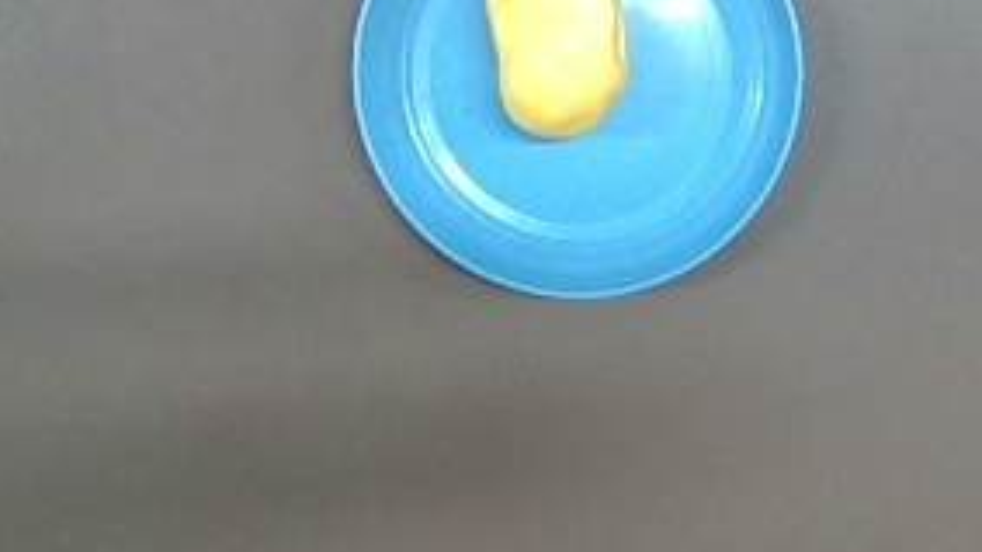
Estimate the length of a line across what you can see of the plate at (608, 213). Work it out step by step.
Physical size ≈ 19.6 cm
Edges: (355, 72), (803, 72)
Size in the image = 803 − 355 = 448 px
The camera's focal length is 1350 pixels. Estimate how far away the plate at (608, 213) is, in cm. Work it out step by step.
Distance from the camera = focal length × physical size / size in the image = 1350 × 19.6 / 448 = 59.1 cm
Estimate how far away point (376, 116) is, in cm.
59.4
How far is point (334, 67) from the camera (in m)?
0.611
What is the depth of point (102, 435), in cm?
62.9
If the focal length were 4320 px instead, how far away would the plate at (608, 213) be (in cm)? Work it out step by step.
Distance from the camera = focal length × physical size / size in the image = 4320 × 19.6 / 448 = 189.0 cm
